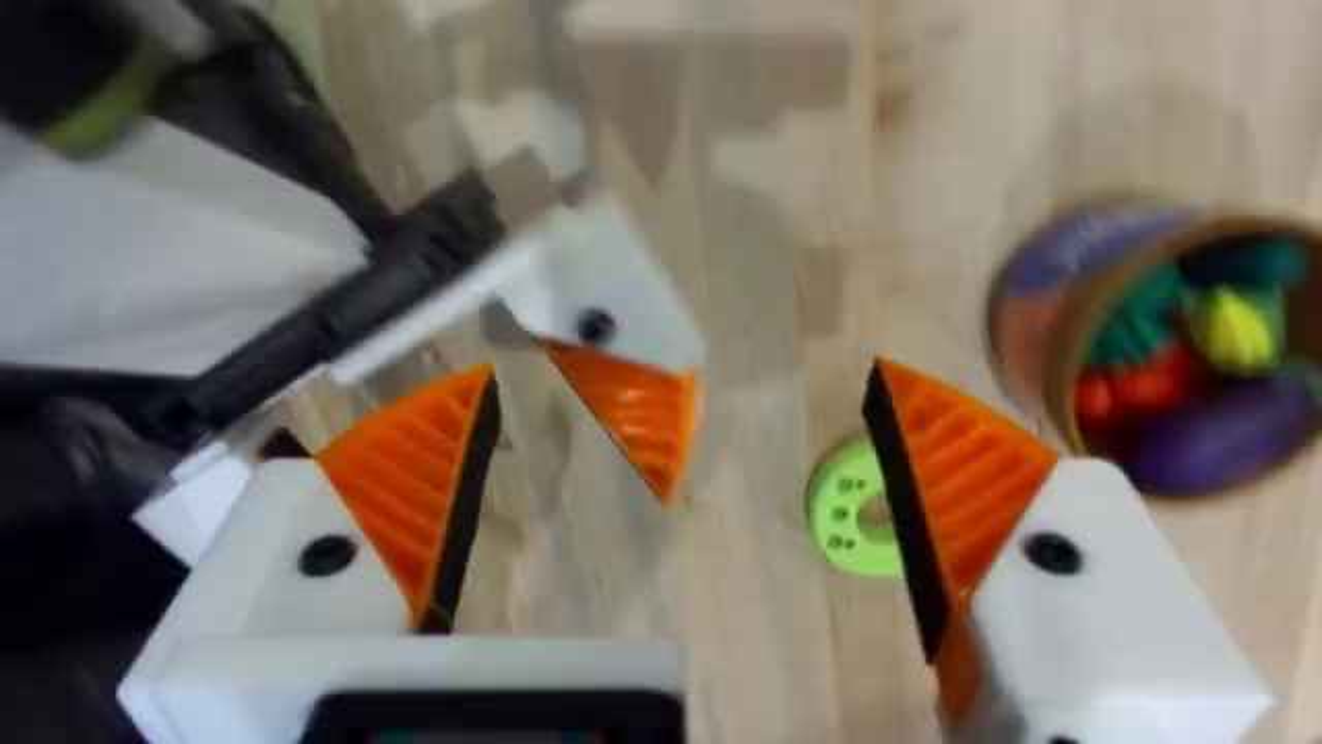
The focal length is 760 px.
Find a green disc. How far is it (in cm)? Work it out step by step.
Location: (852, 525)
Edges: (835, 450), (862, 573)
Size in the image = √((862 - 835)² + (573 - 450)²) = 126 px
True size ≈ 7.7 cm
Distance from the camera = focal length × true size / size in the image = 760 × 7.7 / 126 = 46.4 cm
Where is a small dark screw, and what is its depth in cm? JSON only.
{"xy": [1054, 554], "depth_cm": 12.2}
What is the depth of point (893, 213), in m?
0.39
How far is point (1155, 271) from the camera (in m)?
0.33
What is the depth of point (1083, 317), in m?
0.32
